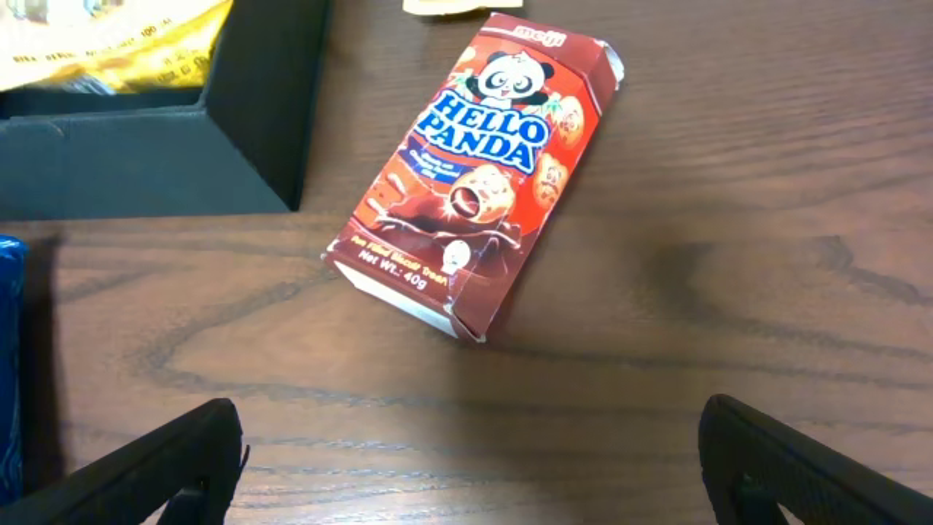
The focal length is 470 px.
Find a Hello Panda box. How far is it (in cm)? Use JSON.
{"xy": [429, 248], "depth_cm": 17.8}
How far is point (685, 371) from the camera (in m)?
0.194
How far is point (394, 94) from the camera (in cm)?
26.1
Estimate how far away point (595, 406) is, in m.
0.192
